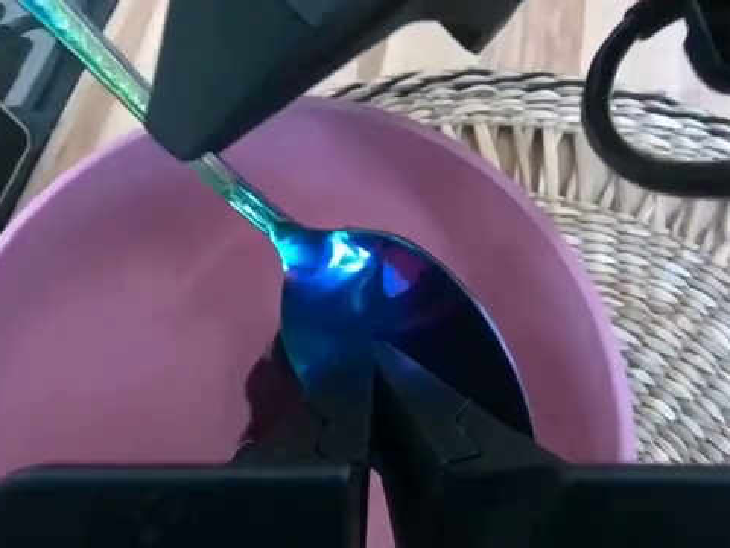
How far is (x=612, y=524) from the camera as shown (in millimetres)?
37

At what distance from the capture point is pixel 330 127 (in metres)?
0.131

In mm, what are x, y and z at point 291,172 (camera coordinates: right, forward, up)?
(-21, 139, 29)

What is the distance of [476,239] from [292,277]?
0.157 feet

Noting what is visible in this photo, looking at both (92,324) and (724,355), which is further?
(724,355)

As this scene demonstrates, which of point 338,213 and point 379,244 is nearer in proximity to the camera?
point 379,244

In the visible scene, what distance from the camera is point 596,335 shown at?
0.346 feet

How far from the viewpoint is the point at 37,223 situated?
112 millimetres

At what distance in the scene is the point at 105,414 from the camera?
0.135 m

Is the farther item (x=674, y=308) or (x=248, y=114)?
(x=674, y=308)

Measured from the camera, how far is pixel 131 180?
12.5cm

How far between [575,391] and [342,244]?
60 mm

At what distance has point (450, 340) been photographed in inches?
4.36

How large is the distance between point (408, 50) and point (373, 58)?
0.018 meters

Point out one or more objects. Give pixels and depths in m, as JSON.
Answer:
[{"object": "iridescent blue-green spoon", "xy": [345, 274], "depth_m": 0.114}, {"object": "pink bowl", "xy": [96, 350], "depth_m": 0.134}]

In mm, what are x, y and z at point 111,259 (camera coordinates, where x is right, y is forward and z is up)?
(-71, 132, 4)

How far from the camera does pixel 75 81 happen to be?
0.728 ft

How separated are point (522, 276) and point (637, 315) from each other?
0.083 m
